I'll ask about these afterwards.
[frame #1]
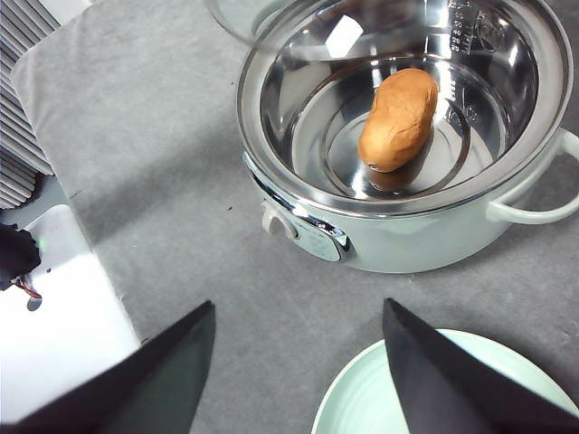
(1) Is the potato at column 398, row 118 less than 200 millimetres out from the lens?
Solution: No.
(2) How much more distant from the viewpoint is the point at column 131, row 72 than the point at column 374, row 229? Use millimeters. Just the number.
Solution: 305
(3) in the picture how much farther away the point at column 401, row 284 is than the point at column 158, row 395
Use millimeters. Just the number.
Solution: 287
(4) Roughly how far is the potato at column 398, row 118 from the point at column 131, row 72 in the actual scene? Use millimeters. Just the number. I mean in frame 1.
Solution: 422
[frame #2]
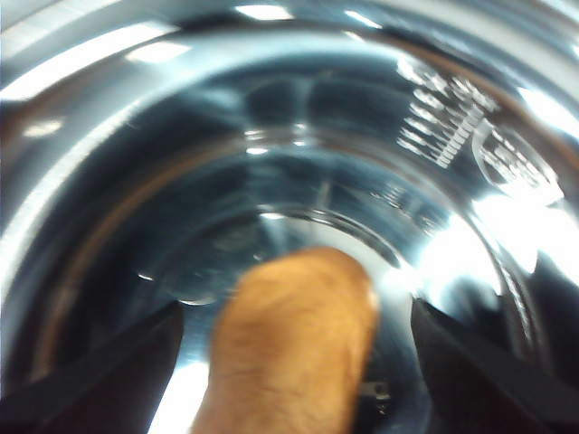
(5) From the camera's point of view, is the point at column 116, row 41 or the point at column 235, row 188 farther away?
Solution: point at column 235, row 188
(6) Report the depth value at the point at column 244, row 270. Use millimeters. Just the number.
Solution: 183
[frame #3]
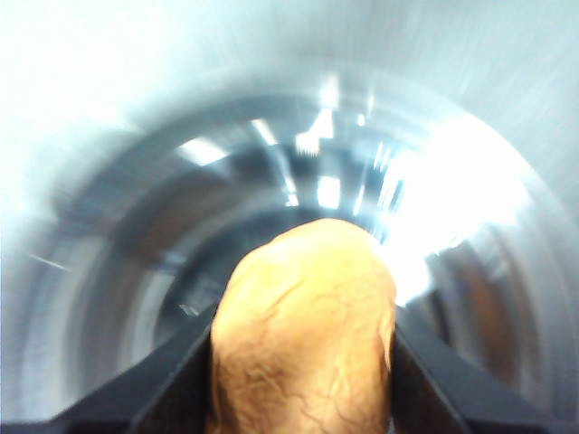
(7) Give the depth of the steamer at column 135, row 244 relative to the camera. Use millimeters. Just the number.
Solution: 221
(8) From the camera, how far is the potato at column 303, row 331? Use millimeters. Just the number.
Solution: 90
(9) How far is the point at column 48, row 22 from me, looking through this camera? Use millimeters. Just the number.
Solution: 397
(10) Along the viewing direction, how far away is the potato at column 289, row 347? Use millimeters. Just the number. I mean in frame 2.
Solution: 107
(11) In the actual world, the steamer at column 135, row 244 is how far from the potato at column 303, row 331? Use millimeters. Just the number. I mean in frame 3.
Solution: 159
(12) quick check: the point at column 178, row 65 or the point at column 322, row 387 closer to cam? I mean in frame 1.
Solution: point at column 322, row 387
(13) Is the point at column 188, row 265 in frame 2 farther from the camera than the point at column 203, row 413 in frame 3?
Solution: Yes.
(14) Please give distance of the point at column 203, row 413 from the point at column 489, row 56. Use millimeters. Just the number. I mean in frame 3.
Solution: 352
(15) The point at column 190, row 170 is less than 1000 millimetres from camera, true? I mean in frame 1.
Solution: Yes.
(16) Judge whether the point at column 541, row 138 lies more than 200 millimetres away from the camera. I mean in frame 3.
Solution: Yes.
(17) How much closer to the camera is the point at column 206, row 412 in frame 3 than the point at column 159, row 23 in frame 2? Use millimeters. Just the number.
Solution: 22
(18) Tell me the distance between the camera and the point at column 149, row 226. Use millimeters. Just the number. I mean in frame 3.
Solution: 223
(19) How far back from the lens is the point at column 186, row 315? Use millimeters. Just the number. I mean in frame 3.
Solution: 241
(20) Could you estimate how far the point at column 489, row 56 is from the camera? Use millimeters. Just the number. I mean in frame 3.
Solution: 341
